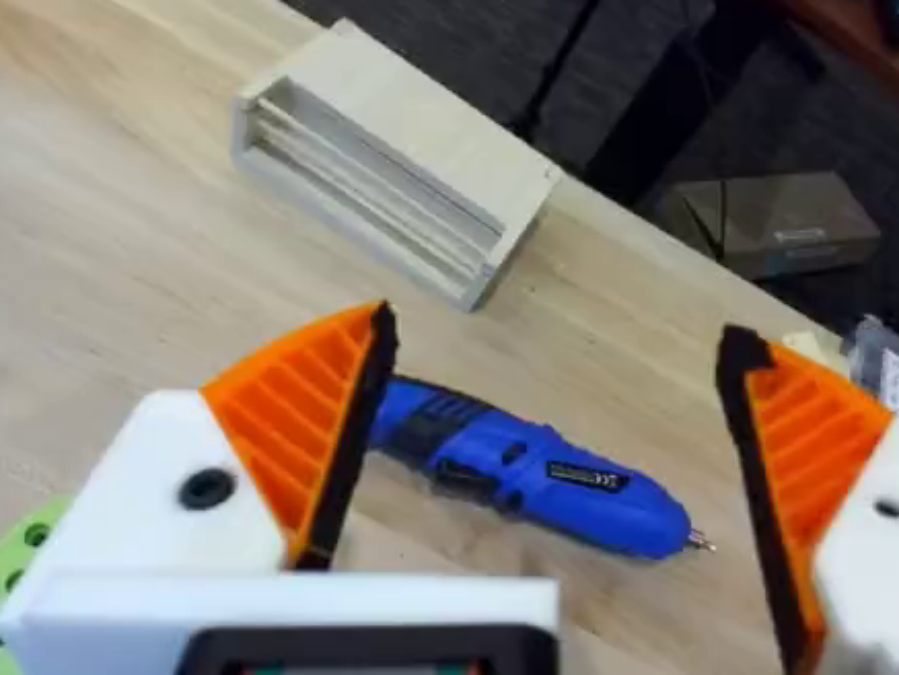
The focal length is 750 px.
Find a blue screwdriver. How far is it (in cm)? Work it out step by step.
Pixel: (496, 457)
Endpoints: (531, 519), (561, 438)
Span in pixels = √((561 - 531)² + (519 - 438)²) = 86 px
Real span ≈ 4.6 cm
Depth = focal length · real span / span in pixels = 750 · 4.6 / 86 = 40.1 cm
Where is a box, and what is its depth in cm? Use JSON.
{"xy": [803, 229], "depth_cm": 201.9}
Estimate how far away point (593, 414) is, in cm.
48.5
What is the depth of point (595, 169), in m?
1.708
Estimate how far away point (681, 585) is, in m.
0.447
